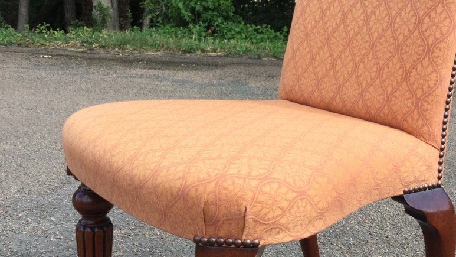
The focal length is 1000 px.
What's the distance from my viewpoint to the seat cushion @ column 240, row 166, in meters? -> 1.30 meters or so.
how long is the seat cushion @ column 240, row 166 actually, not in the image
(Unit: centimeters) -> Best guess, 51 centimeters.
